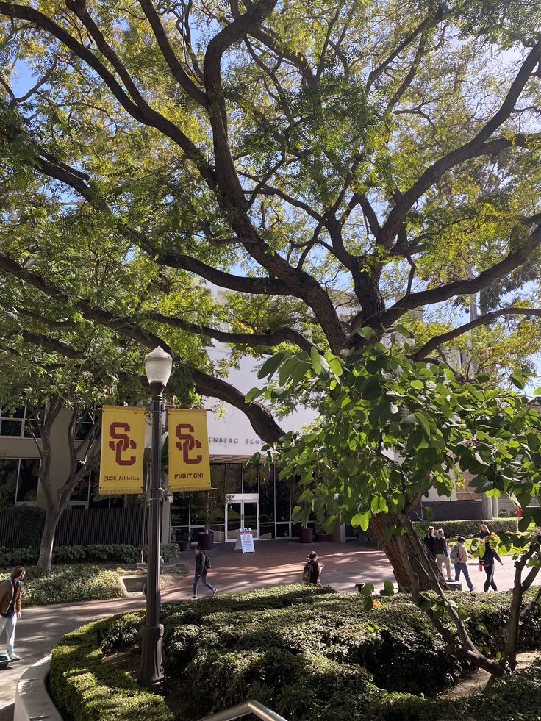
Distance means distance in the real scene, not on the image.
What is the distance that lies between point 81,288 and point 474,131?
877 cm

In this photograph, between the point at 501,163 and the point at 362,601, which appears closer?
the point at 362,601

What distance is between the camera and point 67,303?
9.44m

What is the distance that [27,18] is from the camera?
29.1 feet

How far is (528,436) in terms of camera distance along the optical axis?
11.8 feet

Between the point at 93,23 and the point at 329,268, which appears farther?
the point at 329,268

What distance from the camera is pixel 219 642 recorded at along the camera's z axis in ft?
21.4

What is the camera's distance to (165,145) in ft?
40.9

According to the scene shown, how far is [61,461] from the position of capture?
24781mm

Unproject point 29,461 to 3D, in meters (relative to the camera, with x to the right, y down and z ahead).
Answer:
(-10.75, 4.53, 24.73)

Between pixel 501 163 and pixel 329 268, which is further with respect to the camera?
pixel 329 268

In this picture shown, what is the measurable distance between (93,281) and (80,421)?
1118 cm

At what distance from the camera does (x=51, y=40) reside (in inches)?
428

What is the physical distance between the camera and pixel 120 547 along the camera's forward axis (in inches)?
767

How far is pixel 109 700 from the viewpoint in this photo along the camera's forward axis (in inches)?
219

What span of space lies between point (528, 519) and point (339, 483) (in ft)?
4.13

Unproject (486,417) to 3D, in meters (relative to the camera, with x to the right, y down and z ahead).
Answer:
(1.60, 0.43, 4.11)

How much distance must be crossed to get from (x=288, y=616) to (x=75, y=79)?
410 inches

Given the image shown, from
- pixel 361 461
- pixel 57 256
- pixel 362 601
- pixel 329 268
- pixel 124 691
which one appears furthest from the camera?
pixel 329 268

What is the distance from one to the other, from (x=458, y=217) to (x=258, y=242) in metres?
4.01

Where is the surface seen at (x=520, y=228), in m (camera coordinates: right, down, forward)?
(4.43, -2.35, 9.82)

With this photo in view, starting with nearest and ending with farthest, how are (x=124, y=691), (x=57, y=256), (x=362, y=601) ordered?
(x=124, y=691) → (x=362, y=601) → (x=57, y=256)

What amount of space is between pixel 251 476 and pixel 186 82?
21881 millimetres
